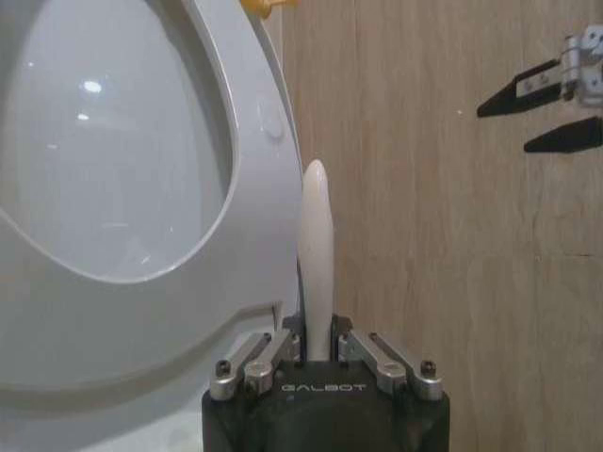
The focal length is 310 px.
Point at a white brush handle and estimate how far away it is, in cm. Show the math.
Pixel: (314, 260)
Edges: (299, 260), (334, 260)
Size in the image = 334 - 299 = 35 px
Actual size: about 1.9 cm
Distance from the camera = focal length * actual size / size in the image = 310 * 1.9 / 35 = 16.8 cm
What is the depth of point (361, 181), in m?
0.676
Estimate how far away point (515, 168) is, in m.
0.464
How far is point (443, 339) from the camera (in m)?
0.536
